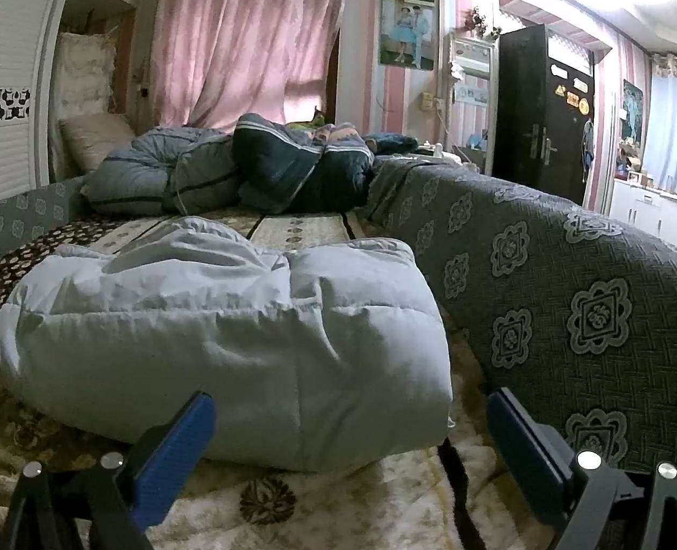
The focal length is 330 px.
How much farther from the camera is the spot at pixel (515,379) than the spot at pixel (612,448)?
15.1 cm more distance.
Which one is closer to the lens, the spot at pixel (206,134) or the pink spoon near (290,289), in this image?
I don't see a pink spoon.
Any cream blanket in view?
Yes.
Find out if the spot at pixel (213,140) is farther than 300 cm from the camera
No.
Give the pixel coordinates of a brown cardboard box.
No brown cardboard box in view, so I can't say.
